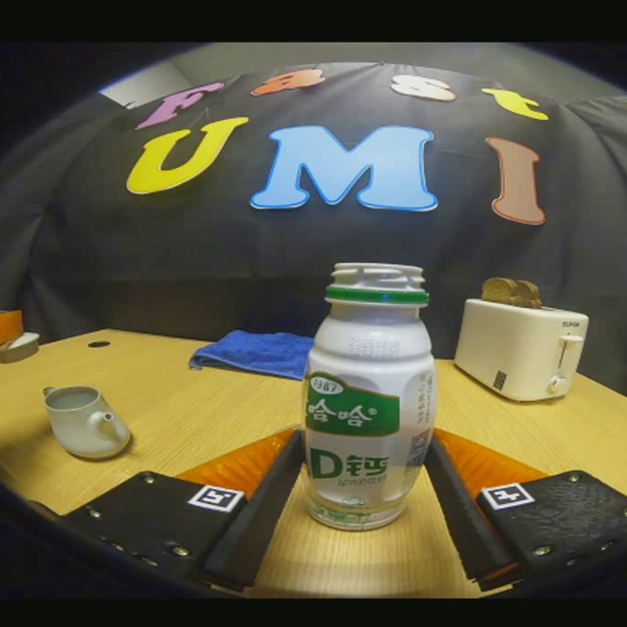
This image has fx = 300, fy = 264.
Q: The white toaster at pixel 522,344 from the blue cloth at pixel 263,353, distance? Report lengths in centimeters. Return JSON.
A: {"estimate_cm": 38.8}
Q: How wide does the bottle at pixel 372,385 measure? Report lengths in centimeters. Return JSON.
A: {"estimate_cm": 5.6}
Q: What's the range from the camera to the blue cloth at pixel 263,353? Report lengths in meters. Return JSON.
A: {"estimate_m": 0.473}
